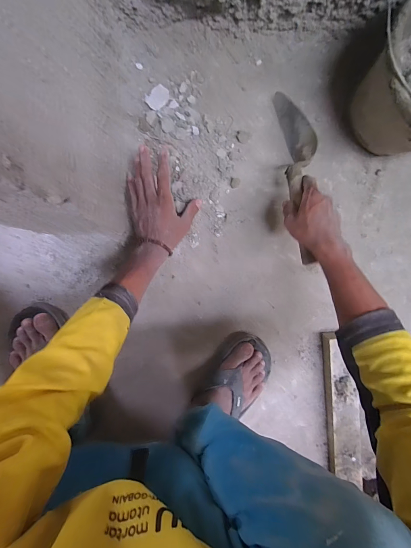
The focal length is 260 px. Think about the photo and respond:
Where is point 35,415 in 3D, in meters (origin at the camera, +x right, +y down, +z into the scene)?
(-0.152, 0.127, 0.235)

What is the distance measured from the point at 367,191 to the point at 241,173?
0.26 metres

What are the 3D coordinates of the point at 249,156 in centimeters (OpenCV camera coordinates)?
(8.6, -23.2, 52.1)

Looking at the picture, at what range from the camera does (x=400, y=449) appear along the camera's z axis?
9.78 inches

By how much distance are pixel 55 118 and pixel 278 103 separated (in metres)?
0.44

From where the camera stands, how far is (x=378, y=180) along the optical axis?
543mm

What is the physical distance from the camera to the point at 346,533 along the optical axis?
0.543ft

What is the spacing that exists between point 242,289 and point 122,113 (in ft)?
1.25

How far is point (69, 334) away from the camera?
0.32m

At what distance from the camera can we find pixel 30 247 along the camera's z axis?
1.611 ft

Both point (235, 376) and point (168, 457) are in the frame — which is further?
point (235, 376)

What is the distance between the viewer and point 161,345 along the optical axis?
528mm

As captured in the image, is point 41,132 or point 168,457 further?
point 168,457

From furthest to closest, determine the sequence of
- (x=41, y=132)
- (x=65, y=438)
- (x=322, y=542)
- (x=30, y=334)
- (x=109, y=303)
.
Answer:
1. (x=30, y=334)
2. (x=109, y=303)
3. (x=65, y=438)
4. (x=41, y=132)
5. (x=322, y=542)

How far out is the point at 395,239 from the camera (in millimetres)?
550

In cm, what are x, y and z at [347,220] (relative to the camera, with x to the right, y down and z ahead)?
(29.5, -11.1, 55.2)

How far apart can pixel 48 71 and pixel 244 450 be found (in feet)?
1.32

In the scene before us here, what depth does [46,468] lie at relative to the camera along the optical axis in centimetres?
21.6

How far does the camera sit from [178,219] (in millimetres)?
446

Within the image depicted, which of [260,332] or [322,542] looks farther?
[260,332]

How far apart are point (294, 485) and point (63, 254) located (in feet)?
1.57

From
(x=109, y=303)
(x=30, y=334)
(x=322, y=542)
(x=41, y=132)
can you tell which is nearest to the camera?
(x=322, y=542)

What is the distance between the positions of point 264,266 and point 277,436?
14.16 inches
